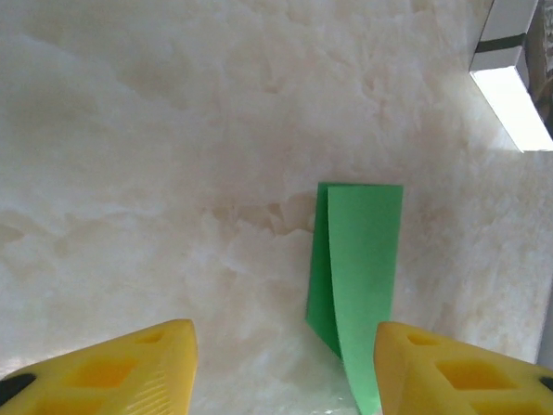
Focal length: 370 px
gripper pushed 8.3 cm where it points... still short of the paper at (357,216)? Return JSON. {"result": true}
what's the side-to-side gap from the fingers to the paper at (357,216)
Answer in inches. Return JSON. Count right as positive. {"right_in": 2.1}
